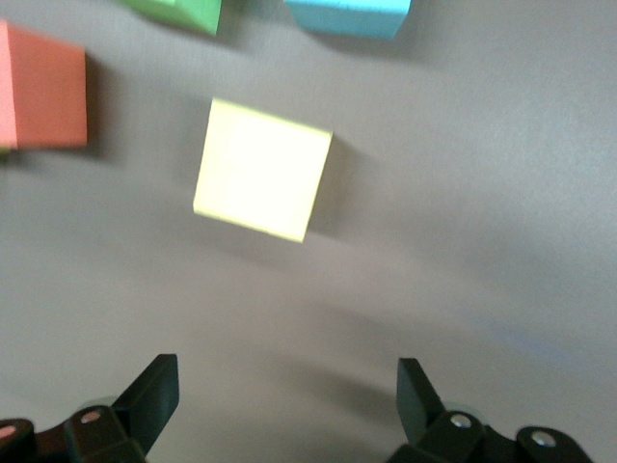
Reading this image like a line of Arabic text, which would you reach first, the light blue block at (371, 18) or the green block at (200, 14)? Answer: the light blue block
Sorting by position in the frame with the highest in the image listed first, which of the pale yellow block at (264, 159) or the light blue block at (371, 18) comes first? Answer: the light blue block
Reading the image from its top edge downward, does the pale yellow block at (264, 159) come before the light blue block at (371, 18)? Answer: no
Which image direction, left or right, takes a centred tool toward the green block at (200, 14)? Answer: left
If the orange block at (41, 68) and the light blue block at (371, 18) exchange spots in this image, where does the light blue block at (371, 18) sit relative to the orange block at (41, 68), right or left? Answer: left
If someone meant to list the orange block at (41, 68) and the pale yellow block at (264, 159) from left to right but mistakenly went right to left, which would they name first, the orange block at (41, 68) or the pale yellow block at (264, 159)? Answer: the pale yellow block
